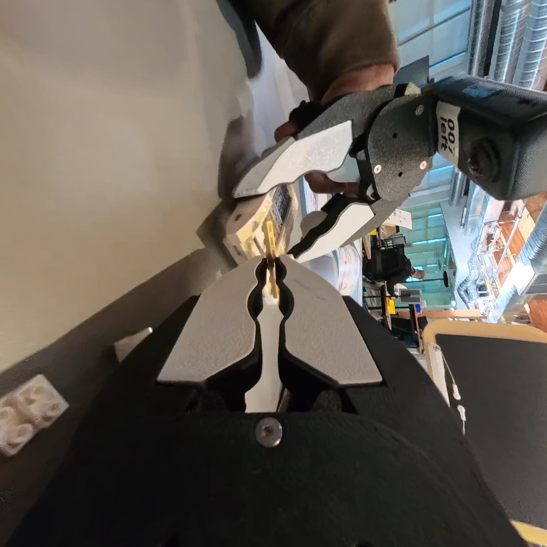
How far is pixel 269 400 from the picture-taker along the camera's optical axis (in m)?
0.21

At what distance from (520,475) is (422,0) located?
22.194 feet

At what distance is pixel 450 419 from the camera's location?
0.182ft

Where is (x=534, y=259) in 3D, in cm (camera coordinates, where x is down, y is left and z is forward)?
(-19.7, -358.4, 314.6)

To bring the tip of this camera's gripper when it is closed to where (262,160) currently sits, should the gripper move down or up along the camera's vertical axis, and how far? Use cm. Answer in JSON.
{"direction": "up", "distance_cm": 6.9}

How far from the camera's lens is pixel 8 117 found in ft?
0.26

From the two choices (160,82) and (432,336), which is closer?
(160,82)

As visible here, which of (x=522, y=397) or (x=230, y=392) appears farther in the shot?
(x=522, y=397)

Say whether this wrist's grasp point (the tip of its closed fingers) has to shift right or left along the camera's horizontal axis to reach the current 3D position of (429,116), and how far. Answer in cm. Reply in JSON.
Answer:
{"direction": "right", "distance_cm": 11.1}

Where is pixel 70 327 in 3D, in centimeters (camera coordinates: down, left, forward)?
(2.1, 7.9, 8.9)

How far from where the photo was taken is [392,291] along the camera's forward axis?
3.81 meters

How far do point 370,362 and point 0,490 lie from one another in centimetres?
11.9

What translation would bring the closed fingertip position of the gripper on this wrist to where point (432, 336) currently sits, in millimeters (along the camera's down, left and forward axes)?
(149, -356, 367)

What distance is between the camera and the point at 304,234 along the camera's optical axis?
23.2cm

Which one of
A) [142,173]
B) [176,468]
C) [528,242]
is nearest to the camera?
[176,468]

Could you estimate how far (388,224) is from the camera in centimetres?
284.0

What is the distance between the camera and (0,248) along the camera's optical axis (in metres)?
0.07

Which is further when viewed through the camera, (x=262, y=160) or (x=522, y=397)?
(x=522, y=397)

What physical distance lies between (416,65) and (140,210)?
633.4cm

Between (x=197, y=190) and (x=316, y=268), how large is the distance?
0.24 m

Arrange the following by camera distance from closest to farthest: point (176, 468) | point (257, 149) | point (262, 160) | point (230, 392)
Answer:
point (176, 468) < point (230, 392) < point (262, 160) < point (257, 149)

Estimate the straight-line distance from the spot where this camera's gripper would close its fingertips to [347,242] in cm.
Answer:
9.6

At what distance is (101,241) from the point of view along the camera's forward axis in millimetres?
101

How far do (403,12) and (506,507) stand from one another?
6.76 meters

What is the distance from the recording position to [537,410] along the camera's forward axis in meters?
0.41

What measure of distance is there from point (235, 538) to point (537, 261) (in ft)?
15.59

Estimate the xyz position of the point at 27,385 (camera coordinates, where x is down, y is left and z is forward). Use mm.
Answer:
(37, 80, 75)
